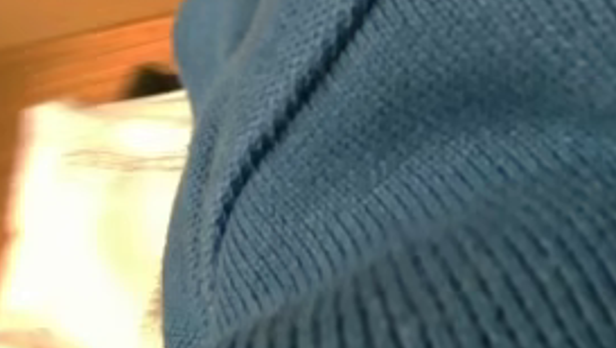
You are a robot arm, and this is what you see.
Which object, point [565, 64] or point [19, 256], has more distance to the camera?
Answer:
That would be point [19, 256].
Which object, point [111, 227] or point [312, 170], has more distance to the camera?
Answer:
That would be point [111, 227].
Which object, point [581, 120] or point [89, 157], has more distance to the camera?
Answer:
That would be point [89, 157].
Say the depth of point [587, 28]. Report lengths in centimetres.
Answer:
About 7.4cm from the camera.
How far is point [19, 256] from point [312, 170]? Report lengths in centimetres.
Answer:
Just about 45.7cm.
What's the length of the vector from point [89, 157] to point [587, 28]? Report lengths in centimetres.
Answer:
approx 43.4cm
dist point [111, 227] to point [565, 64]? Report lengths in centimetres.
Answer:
Roughly 39.7cm.
